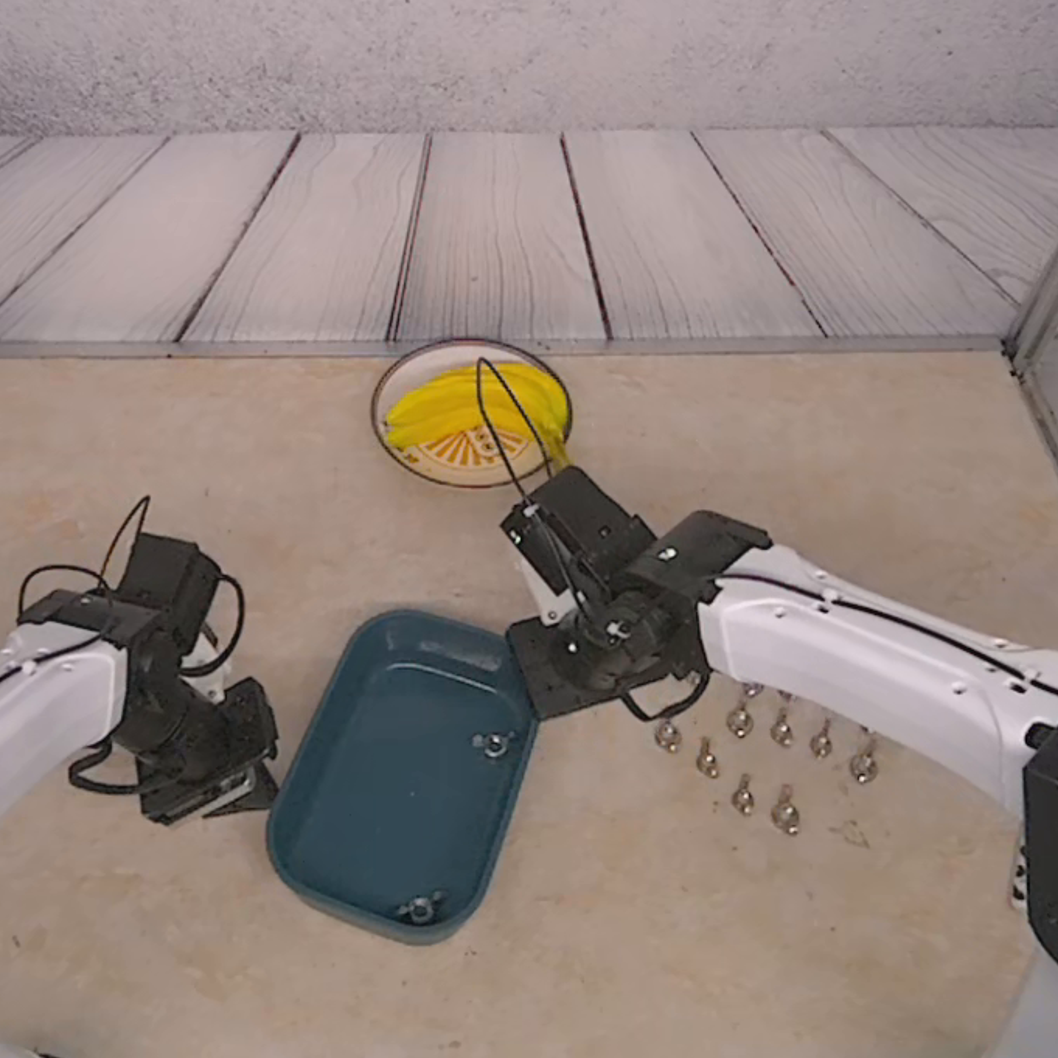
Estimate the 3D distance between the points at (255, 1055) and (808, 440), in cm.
74.0
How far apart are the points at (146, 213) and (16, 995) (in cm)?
69.0
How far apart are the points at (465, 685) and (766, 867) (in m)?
0.269
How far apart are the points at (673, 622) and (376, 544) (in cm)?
49.2
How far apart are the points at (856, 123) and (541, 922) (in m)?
0.747
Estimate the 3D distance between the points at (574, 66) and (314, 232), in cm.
29.9
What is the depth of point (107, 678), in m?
0.627
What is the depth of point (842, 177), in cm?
112.1
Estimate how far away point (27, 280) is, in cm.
120.7
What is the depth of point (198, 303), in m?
1.235
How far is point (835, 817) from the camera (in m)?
0.910
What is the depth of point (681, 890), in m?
0.873
